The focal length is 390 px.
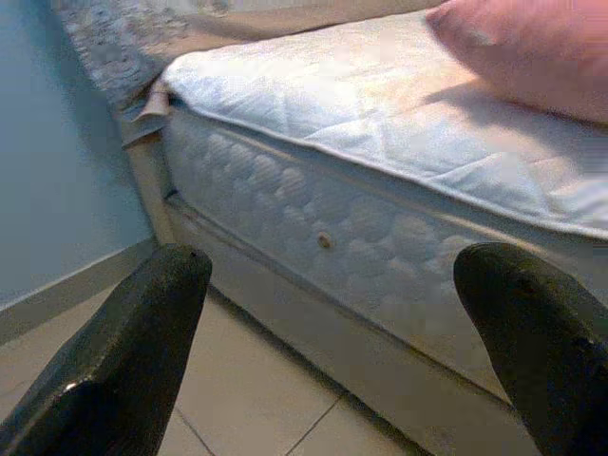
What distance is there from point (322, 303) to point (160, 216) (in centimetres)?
55.5

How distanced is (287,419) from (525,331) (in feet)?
2.43

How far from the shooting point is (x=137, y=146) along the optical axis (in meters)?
0.87

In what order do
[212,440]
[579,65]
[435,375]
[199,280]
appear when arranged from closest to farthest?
1. [199,280]
2. [579,65]
3. [435,375]
4. [212,440]

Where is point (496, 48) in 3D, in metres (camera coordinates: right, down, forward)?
(0.182, -0.166, 0.362)

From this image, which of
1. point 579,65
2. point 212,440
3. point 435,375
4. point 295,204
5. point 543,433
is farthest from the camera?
point 212,440

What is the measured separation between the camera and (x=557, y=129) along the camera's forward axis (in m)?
0.37

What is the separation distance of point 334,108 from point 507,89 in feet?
0.69

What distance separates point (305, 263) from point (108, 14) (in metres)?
0.58

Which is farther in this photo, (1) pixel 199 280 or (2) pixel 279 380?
(2) pixel 279 380

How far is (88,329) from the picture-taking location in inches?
2.56

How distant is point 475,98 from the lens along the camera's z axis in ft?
1.45

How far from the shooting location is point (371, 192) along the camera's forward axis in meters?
0.47

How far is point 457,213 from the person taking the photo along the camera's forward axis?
38.7 cm

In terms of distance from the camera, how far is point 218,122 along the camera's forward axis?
0.67 metres

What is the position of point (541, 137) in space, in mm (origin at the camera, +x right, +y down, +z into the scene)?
(230, -84, 369)

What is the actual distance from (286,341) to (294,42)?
653mm

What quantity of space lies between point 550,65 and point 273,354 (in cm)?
72.3

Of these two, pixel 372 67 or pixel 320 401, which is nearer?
pixel 372 67

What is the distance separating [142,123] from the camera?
799 mm

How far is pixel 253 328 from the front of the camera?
35.49 inches

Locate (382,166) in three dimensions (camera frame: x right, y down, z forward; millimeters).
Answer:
(90, -66, 441)

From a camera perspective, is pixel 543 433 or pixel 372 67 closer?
pixel 543 433
